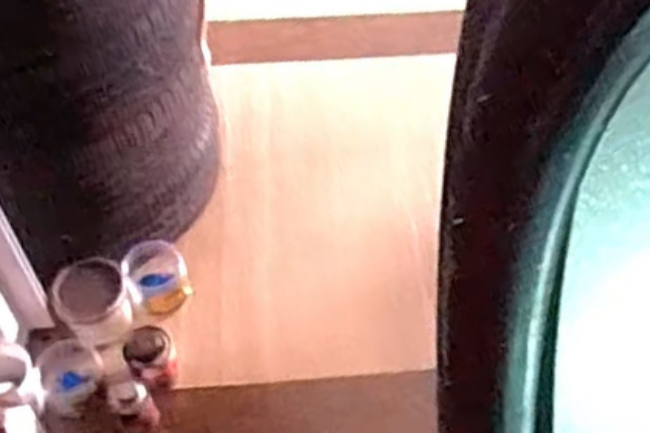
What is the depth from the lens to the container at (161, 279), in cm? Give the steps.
Opposite edges: (143, 241), (172, 315)
Real span across the line of sight ~ 14.5 cm
Apparent span = sqrt((172 - 143)**2 + (315 - 241)**2) = 79 px
Focal length ~ 920 px
Distance = focal length * real span / apparent span = 920 * 14.5 / 79 = 168.9 cm
